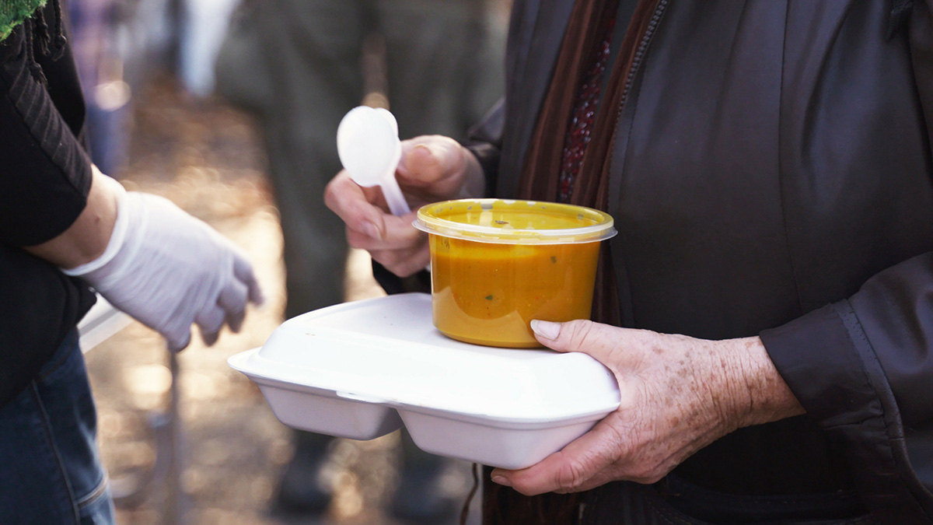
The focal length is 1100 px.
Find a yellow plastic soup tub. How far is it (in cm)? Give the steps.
Pixel: (509, 266)
Opposite edges: (431, 278), (614, 235)
Apparent span = √((614 − 431)² + (278 − 235)²) = 188 px
Physical span ≈ 10.5 cm
Depth = focal length × physical span ÷ apparent span = 1100 × 10.5 ÷ 188 = 61.4 cm
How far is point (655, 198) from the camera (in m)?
0.644
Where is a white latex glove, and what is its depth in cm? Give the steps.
Pixel: (171, 271)
Opposite edges: (113, 233), (243, 314)
Apparent span = √((243 − 113)² + (314 − 233)²) = 153 px
Physical span ≈ 11.4 cm
Depth = focal length × physical span ÷ apparent span = 1100 × 11.4 ÷ 153 = 82.0 cm
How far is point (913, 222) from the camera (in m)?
0.606
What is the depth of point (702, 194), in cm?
63.4
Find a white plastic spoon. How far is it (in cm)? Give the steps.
Pixel: (372, 152)
Opposite edges: (354, 107), (397, 215)
Apparent span = √((397 − 354)² + (215 − 107)²) = 116 px
Physical span ≈ 6.9 cm
Depth = focal length × physical span ÷ apparent span = 1100 × 6.9 ÷ 116 = 65.4 cm
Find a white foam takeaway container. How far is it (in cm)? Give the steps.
Pixel: (426, 383)
Opposite edges: (230, 358), (611, 411)
Apparent span = √((611 − 230)² + (411 − 358)²) = 385 px
Physical span ≈ 20.6 cm
Depth = focal length × physical span ÷ apparent span = 1100 × 20.6 ÷ 385 = 58.9 cm
